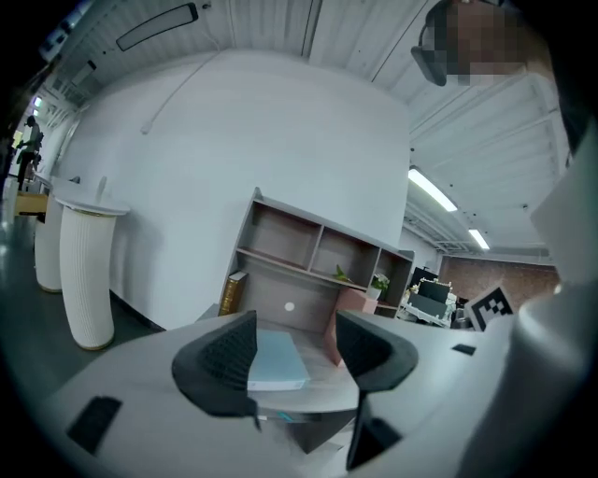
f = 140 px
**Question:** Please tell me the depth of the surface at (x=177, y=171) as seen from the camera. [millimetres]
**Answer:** 605

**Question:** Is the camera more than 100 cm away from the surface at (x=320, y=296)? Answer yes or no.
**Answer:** no

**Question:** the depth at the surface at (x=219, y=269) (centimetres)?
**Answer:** 64.3

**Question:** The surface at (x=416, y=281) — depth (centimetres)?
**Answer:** 330.5

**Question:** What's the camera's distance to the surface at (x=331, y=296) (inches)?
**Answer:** 28.0

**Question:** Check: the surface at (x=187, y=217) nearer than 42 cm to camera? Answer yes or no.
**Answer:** no

